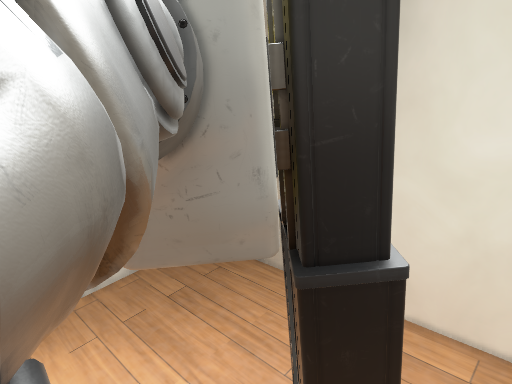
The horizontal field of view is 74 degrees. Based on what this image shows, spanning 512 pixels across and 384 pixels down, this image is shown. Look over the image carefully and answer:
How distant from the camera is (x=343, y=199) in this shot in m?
0.336

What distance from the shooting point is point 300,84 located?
300 millimetres

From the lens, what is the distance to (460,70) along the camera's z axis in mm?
1119

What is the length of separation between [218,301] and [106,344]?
56.2 centimetres

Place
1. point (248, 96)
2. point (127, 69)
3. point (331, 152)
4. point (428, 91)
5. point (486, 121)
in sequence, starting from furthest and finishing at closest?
point (428, 91) → point (486, 121) → point (331, 152) → point (248, 96) → point (127, 69)

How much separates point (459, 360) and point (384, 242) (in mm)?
1303

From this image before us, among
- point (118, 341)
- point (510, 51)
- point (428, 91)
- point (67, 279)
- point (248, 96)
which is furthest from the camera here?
point (118, 341)

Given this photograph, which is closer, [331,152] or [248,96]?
[248,96]

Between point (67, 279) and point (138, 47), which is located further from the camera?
point (138, 47)

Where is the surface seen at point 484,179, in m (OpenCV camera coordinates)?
(0.783, -0.043, 1.163)

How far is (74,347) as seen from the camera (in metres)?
1.586

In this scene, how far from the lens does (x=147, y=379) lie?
4.492ft

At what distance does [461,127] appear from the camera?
1165 mm

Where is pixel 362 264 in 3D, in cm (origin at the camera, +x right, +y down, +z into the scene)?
(11.1, 7.6, 35.5)

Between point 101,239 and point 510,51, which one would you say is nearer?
point 101,239

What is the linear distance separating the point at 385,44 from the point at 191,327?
1.613 meters

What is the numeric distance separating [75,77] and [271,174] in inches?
8.45

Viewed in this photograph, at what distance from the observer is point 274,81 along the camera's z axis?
34.0 cm

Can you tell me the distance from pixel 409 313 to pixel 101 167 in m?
1.714

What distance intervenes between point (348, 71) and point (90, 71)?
26.4 cm

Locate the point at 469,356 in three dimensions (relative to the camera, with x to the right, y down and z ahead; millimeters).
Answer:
(831, 640, 1322)

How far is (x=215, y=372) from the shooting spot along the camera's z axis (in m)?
1.369

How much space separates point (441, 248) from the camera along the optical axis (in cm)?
133.5
